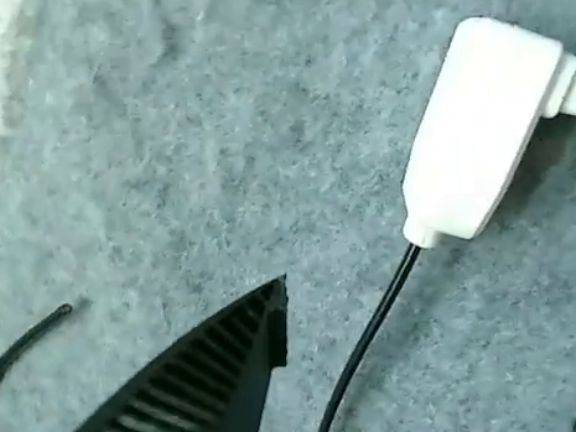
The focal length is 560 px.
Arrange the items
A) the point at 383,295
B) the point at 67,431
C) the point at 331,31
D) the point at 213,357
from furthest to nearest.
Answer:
1. the point at 67,431
2. the point at 383,295
3. the point at 331,31
4. the point at 213,357

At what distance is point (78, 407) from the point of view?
0.205 meters

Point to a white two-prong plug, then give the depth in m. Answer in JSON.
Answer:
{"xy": [477, 133], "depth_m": 0.123}

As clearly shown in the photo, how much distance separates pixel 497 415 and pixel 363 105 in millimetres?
111

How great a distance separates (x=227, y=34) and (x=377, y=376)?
11.6cm

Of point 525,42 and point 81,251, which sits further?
point 81,251

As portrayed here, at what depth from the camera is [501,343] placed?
0.559ft

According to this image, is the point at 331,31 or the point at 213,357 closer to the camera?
the point at 213,357

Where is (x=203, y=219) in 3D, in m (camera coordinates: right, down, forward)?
(-0.026, 0.001, 0.171)

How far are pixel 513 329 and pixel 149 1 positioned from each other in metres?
0.140

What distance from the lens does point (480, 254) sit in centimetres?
16.0

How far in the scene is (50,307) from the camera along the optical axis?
19.1 centimetres

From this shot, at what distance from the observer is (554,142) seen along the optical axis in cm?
14.7

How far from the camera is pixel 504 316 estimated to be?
16.6 cm

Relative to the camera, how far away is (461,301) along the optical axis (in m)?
0.168

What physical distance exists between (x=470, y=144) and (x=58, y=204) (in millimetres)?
124

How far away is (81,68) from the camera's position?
0.528ft

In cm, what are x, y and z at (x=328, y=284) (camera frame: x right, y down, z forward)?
(1.3, 2.1, 17.3)

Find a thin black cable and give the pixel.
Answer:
(347, 376)
